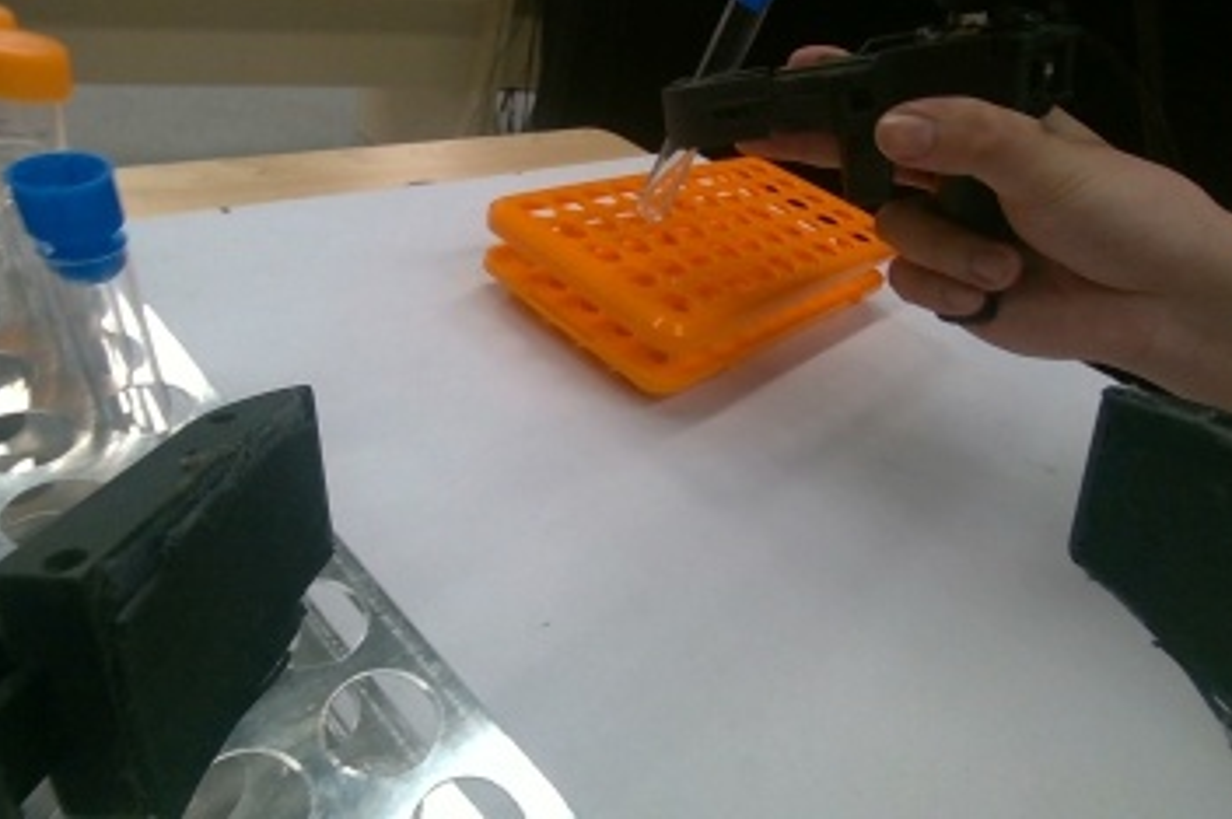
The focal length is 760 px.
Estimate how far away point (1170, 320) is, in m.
0.263
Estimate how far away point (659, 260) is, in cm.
35.5
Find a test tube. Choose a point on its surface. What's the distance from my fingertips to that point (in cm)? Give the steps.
Where the fingertips would meet: at (686, 412), depth ~ 11.2 cm
Test tube: at (61, 180), depth ~ 13.6 cm
Forward = object depth - fingertip depth = 13.6 - 11.2 = 2.4 cm
Right of the fingertips ~ -11.1 cm
Down from the fingertips ~ -4.1 cm
Straight-line distance = sqrt(forward**2 + right**2 + down**2) = sqrt(2.4**2 + (-11.1)**2 + (-4.1)**2) = 12.1 cm
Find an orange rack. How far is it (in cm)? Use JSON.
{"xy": [673, 292], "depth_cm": 33.3}
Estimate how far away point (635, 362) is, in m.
0.332
